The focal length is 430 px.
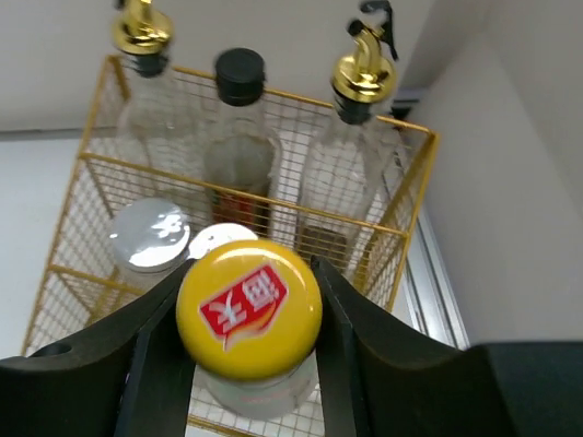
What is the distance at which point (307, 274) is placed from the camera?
104mm

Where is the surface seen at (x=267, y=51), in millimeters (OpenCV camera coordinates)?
(-30, -208, 534)

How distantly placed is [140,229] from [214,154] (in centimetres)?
7.5

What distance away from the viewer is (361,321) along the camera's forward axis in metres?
0.089

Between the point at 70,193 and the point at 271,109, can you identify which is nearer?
the point at 70,193

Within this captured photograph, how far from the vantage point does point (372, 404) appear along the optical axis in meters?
0.054

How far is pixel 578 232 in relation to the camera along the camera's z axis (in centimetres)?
37.5

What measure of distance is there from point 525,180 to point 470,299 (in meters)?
0.150

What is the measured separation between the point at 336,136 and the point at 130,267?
0.165 meters

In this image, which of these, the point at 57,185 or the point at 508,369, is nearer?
the point at 508,369

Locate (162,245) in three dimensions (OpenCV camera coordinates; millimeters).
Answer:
(-90, 19, 300)

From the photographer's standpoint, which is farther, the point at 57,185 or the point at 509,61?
the point at 57,185

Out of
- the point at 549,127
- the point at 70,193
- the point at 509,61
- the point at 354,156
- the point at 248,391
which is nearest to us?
the point at 248,391

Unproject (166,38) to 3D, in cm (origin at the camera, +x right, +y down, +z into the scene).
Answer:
(-7.1, -10.3, 24.1)

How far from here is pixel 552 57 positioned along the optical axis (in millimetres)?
395

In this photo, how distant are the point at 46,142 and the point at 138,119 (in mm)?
346

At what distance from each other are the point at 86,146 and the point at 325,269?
26.0 centimetres

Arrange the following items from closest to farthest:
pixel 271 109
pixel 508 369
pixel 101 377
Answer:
pixel 508 369 → pixel 101 377 → pixel 271 109

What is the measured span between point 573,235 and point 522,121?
129 millimetres

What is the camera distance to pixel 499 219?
478mm

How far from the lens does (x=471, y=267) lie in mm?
516

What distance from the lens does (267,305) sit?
0.097m

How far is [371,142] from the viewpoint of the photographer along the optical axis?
0.279 metres
